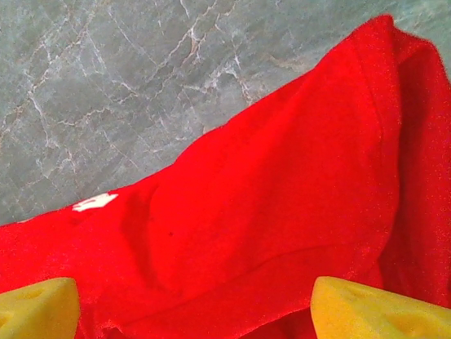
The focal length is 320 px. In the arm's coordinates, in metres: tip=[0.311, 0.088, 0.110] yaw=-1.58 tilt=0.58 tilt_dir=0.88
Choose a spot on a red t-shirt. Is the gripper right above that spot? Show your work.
Red t-shirt: at (271, 208)
Spot straight below the gripper: (253, 236)
Error right in the image ~ 0.007 m
Error up in the image ~ 0.013 m
Image right, in the arm's axes = (cos(yaw), sin(yaw)) = (cos(-1.58), sin(-1.58)) = (-0.009, -1.000)
Image up, in the arm's axes = (-sin(yaw), cos(yaw)) = (1.000, -0.009)
Move = error right * image right + error up * image up = 0.007 * (-0.009, -1.000) + 0.013 * (1.000, -0.009) = (0.013, -0.007) m
New position = tip + move = (0.311, 0.088) + (0.013, -0.007) = (0.324, 0.081) m
Distance to move = sqrt(0.013**2 + (-0.007)**2) = 0.015 m
Lined up (within 0.02 m)? 0.015 < 0.02, so yes
